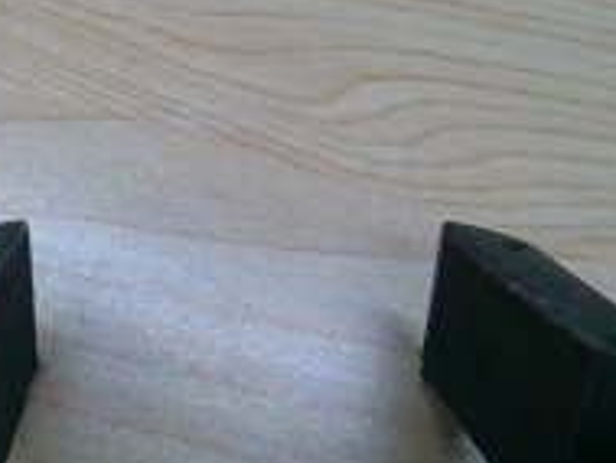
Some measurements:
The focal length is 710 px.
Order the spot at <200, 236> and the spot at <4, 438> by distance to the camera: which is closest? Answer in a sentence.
The spot at <4, 438> is nearer.
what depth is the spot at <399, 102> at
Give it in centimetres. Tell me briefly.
Close to 14.2cm.
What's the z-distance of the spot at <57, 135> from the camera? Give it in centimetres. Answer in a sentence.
I'd estimate 12.5cm.
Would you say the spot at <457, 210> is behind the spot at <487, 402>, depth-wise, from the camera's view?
Yep
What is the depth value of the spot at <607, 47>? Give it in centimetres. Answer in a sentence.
I'd estimate 16.0cm.
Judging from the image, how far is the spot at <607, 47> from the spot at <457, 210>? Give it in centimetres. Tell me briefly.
roughly 5.6cm
